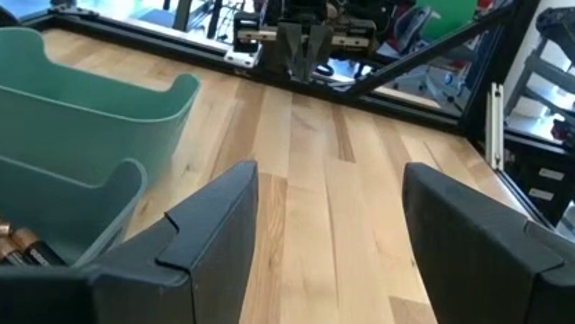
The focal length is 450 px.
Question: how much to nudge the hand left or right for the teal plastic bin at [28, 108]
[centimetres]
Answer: That's 20.5 cm left.

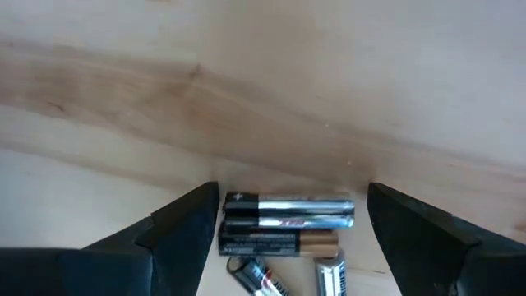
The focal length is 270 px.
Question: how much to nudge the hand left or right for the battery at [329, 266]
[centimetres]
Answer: That's 1.7 cm right.

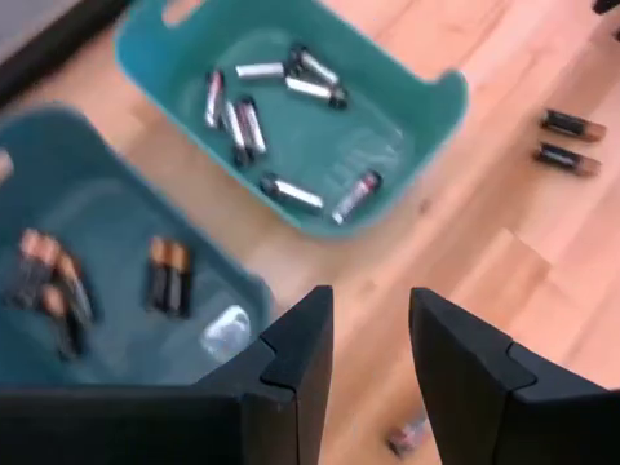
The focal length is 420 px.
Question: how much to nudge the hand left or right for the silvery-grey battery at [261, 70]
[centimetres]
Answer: That's 6.9 cm left.

